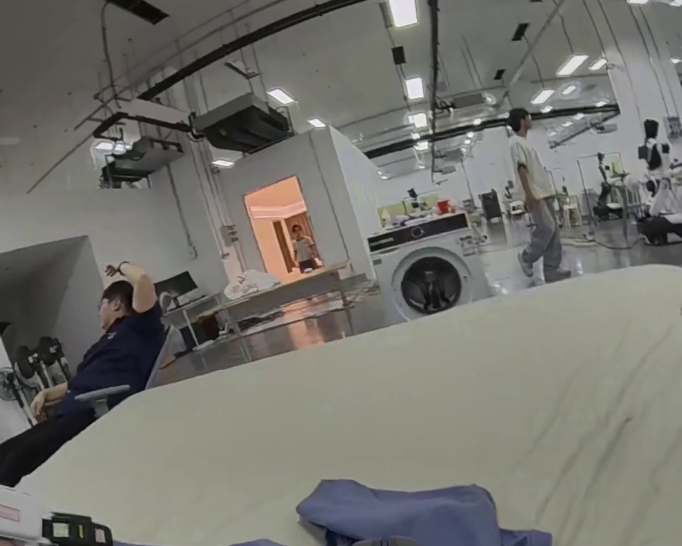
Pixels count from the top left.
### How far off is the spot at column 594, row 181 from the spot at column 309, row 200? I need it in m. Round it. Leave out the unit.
5.9

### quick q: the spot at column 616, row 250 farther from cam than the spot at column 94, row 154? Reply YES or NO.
NO

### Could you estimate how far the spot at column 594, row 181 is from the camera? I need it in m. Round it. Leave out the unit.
7.1

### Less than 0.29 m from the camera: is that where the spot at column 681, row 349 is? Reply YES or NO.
NO

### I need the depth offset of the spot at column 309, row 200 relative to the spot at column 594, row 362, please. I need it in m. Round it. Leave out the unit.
6.9

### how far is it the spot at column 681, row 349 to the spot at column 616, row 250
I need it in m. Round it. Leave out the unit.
4.6

